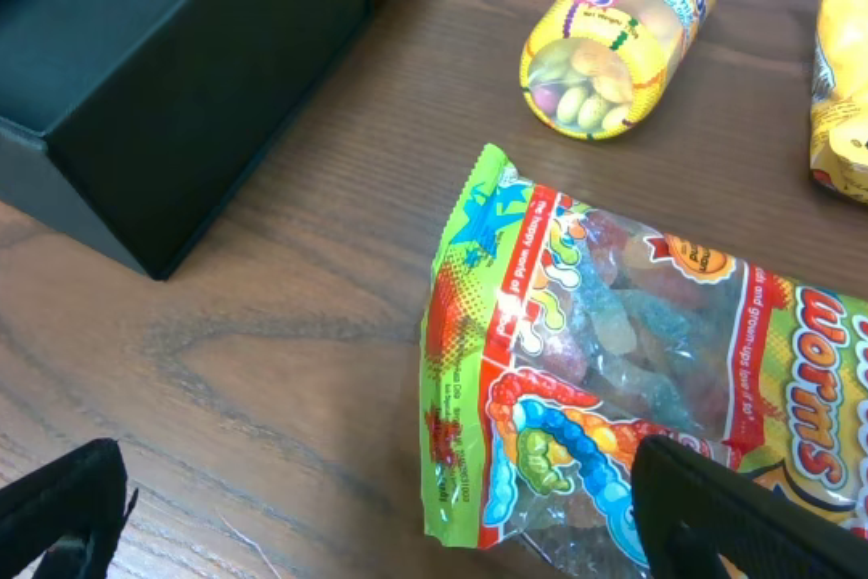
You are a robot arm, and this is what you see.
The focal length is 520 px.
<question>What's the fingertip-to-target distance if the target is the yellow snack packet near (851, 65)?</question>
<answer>25.7 cm.</answer>
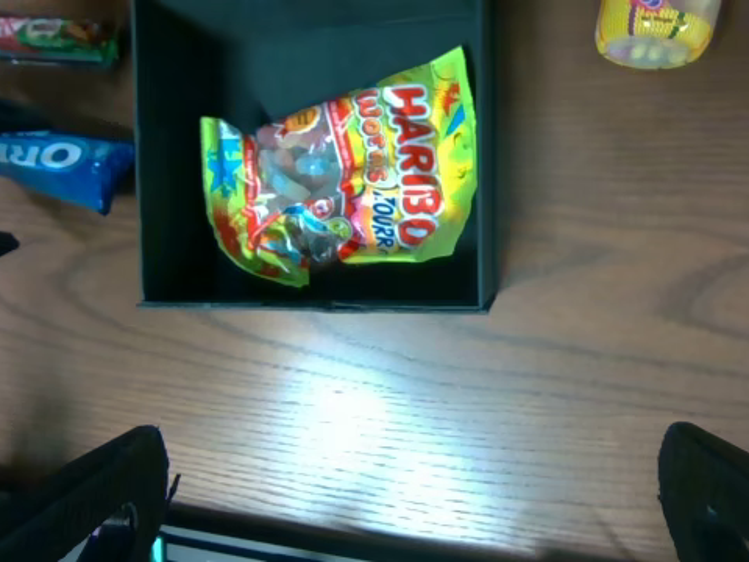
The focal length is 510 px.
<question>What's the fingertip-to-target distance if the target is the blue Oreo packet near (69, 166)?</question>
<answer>35.9 cm.</answer>
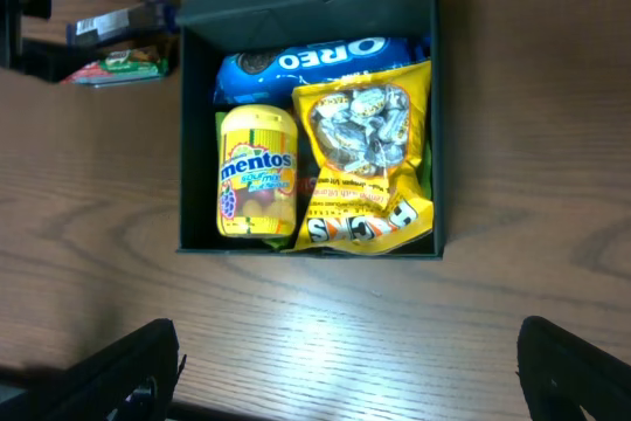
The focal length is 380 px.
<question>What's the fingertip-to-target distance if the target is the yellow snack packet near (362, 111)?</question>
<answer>21.0 cm.</answer>
